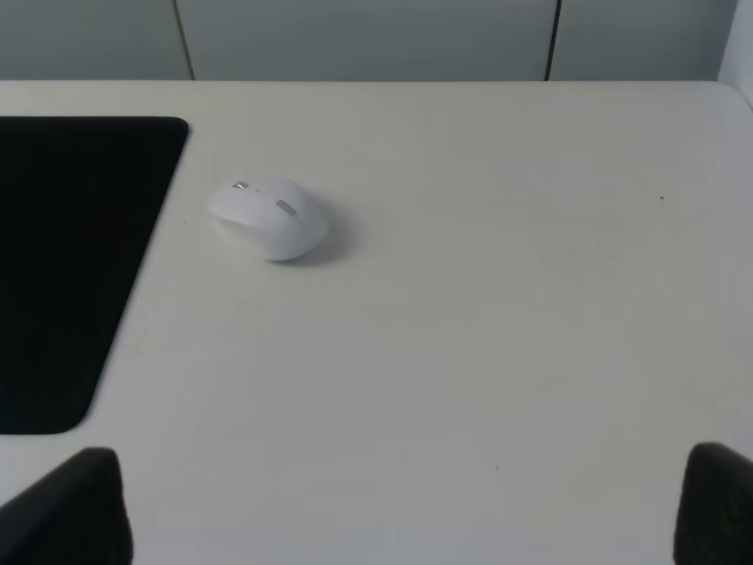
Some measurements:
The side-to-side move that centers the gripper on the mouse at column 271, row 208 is 6.6 cm left.
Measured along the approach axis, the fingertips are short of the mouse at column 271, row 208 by 38.6 cm.
